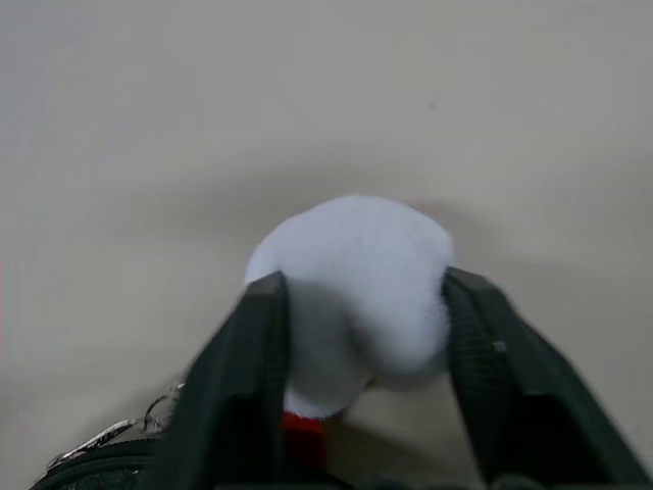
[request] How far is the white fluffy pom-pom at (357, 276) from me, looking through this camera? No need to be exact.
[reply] 9 cm.
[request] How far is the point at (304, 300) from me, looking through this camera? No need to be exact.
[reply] 9 cm.
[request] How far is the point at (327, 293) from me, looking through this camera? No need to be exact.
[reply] 9 cm.
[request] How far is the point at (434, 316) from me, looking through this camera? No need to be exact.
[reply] 8 cm.
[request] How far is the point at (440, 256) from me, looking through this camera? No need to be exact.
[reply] 9 cm.
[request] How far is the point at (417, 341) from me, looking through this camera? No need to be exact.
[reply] 8 cm.
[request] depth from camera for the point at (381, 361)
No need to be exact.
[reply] 8 cm.
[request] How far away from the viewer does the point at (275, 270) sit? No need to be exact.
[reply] 9 cm.
